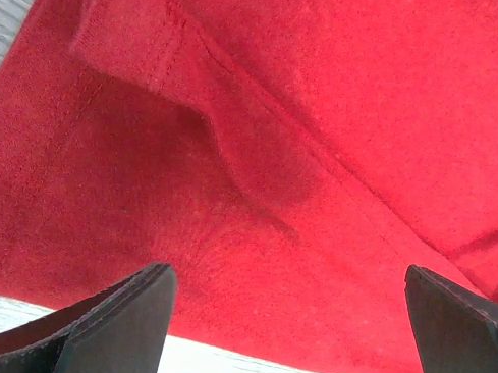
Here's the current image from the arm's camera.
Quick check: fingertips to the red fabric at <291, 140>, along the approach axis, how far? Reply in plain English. 0.066 m.
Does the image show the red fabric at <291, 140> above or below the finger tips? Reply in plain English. In the image, the red fabric at <291, 140> is above the finger tips.
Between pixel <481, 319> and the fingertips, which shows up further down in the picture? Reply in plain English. In the picture, pixel <481, 319> appears further down.
